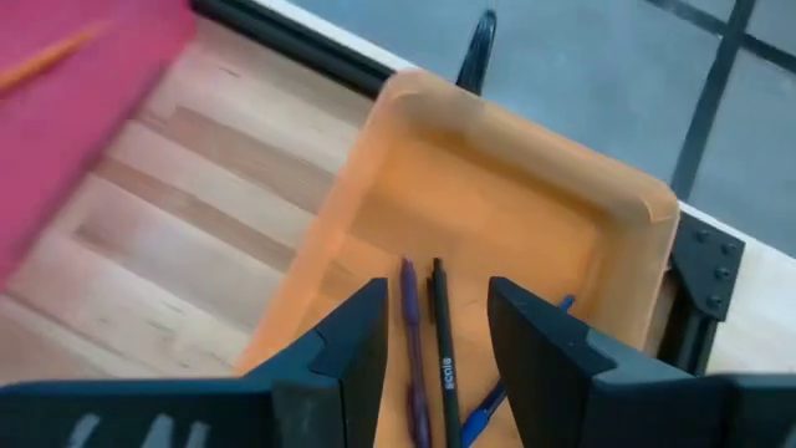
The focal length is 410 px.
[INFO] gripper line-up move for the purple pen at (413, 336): 0.5 cm left, 10.2 cm down
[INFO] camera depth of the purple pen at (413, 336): 26.0 cm
